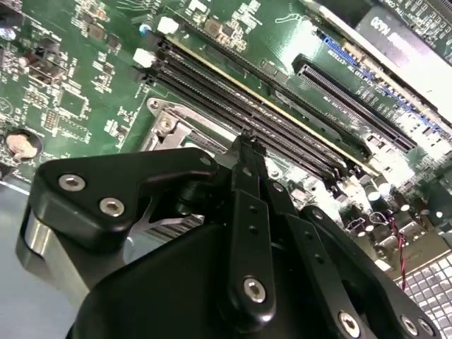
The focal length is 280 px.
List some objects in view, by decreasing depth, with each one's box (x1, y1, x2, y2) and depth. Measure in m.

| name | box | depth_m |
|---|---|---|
| perforated metal grille | [405, 254, 452, 339] | 0.185 |
| black RAM slot | [160, 65, 335, 177] | 0.182 |
| green motherboard | [0, 0, 452, 194] | 0.178 |
| black PCIe slot | [154, 69, 332, 180] | 0.169 |
| black PCIe slot | [165, 56, 341, 173] | 0.167 |
| black PCIe slot | [294, 56, 417, 153] | 0.156 |

